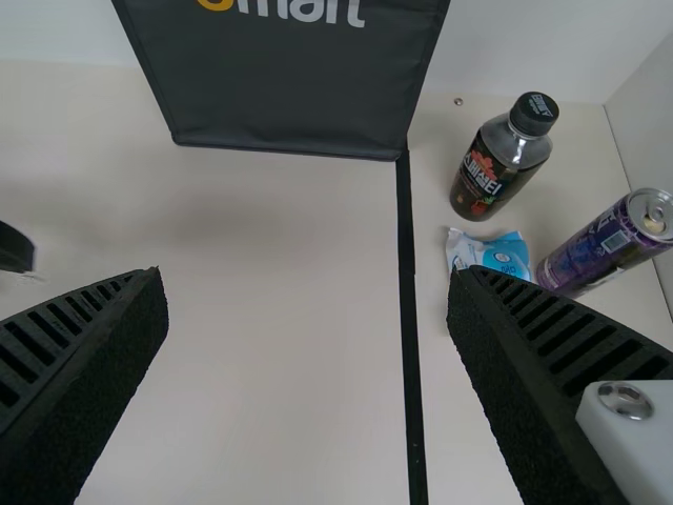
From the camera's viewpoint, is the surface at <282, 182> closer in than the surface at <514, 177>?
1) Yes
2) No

2

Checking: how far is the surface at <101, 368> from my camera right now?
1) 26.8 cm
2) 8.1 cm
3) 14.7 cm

2

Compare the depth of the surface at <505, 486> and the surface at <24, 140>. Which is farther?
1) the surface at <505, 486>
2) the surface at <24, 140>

2

